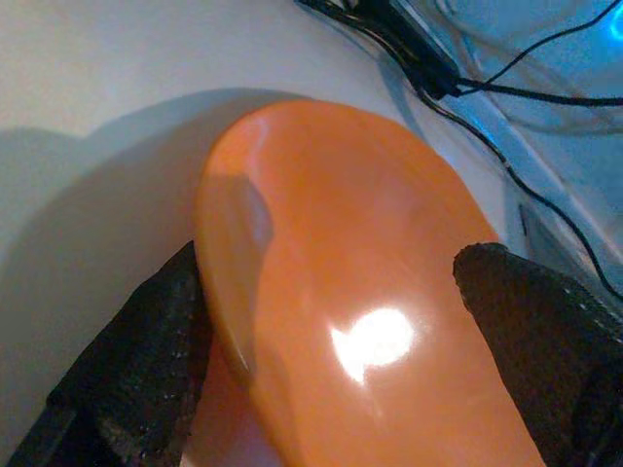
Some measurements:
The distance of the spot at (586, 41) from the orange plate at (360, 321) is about sixteen inches.
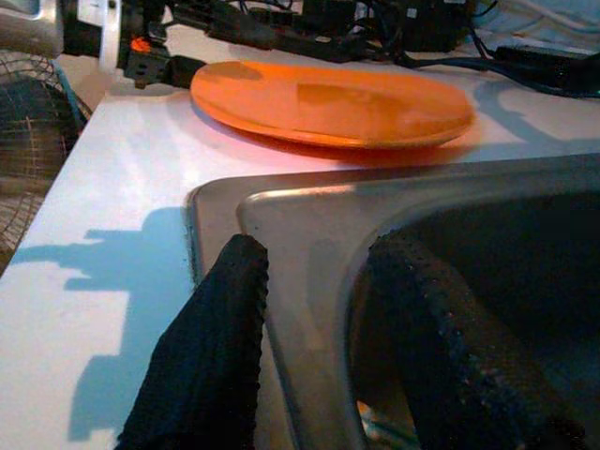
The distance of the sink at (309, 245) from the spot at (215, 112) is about six inches.
